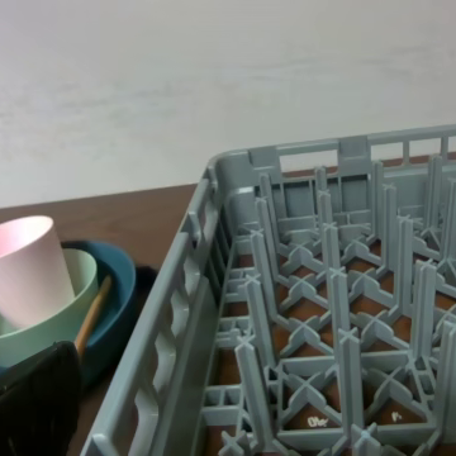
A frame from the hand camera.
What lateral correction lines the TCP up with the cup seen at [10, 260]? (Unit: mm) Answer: left: 205mm
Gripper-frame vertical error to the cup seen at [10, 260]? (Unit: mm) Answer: down: 82mm
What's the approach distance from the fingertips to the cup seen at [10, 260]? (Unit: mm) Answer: 200mm
